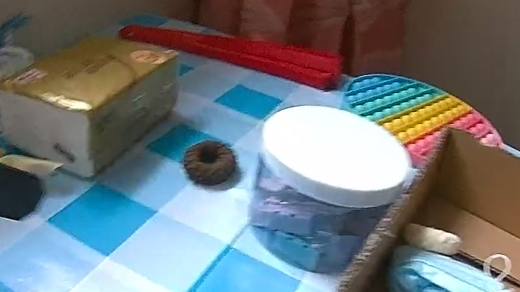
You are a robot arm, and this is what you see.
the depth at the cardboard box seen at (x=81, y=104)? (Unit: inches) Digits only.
12.7
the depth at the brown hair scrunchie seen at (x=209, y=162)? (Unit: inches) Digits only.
15.3
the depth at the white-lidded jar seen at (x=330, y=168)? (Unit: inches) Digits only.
11.1
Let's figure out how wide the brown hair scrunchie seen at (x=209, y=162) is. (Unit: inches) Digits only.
1.6
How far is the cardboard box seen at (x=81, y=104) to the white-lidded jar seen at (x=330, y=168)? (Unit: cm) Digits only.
17.5
